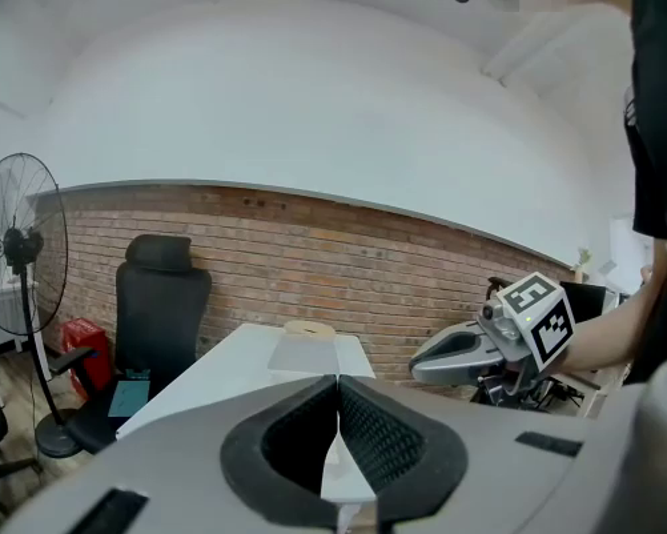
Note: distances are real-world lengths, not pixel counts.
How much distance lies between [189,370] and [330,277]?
733 mm

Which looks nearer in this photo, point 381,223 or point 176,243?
point 176,243

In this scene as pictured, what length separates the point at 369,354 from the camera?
1.070 meters

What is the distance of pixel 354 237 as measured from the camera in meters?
1.035

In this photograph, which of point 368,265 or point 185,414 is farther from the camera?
point 368,265

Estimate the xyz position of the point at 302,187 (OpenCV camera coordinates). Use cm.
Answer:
(-13.7, -35.9, 86.5)

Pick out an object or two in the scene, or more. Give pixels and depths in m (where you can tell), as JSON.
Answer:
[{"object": "chair", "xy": [160, 312], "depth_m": 0.761}, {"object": "standing fan", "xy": [13, 245]}]

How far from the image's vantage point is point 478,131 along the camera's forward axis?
95.4 cm

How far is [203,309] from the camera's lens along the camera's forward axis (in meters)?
0.842

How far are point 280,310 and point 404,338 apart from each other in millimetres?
717

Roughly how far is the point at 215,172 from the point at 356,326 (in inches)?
41.30

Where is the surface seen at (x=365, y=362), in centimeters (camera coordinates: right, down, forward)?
(12.6, 37.6, 73.4)

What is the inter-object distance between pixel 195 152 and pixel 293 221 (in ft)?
1.992

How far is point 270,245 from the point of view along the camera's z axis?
98.9cm

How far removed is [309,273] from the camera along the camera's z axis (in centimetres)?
101.7

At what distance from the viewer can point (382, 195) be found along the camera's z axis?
0.906 metres

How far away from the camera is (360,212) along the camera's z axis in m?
1.032

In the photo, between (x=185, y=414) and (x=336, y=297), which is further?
(x=336, y=297)
